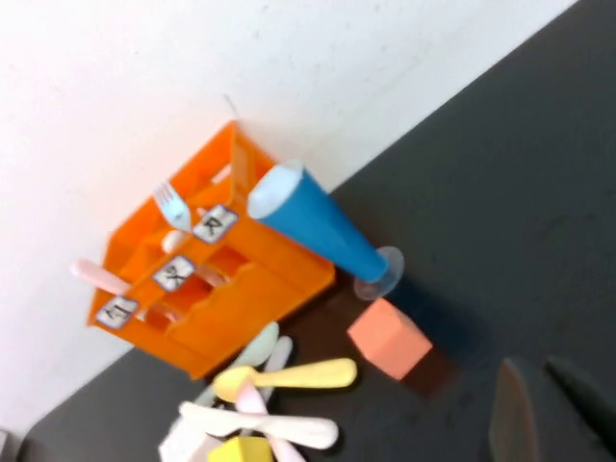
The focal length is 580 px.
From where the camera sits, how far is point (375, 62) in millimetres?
570

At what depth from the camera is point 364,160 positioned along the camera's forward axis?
64.4cm

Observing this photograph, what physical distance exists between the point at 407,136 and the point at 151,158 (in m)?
0.267

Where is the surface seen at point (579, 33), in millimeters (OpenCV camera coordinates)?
(235, -181, 505)

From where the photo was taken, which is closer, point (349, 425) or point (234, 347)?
point (349, 425)

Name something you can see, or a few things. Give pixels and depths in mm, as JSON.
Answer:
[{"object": "orange cube", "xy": [389, 338], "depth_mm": 406}]

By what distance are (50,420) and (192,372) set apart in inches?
13.55

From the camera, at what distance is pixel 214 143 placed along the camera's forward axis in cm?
59.6

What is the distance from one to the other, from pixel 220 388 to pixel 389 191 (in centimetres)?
25.0

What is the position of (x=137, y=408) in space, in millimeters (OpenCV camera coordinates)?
(-193, 188, 671)

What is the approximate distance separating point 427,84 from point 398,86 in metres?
0.029

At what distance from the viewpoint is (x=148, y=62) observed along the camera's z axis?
0.543 metres

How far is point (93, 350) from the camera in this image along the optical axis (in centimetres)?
80.8

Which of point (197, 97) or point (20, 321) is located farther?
point (20, 321)

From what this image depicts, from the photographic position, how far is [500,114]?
1.703 feet

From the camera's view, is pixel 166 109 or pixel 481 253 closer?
pixel 481 253

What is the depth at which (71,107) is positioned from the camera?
565 millimetres

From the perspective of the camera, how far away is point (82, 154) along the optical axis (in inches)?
23.58
